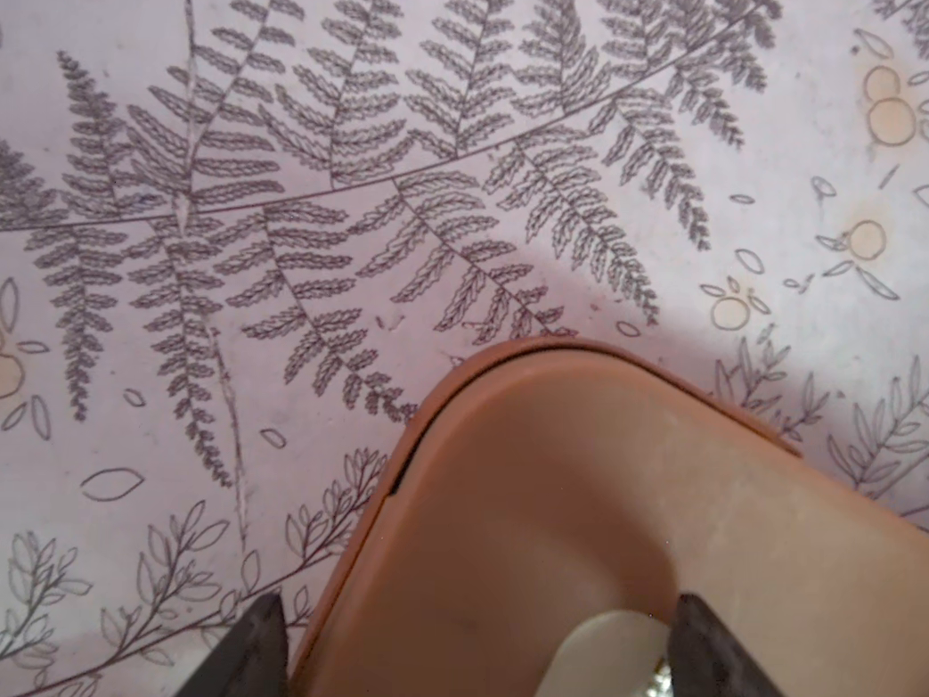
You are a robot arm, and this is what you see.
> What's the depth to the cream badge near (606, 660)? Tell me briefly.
Close to 8.6 cm.
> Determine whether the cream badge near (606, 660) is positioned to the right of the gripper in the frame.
Yes.
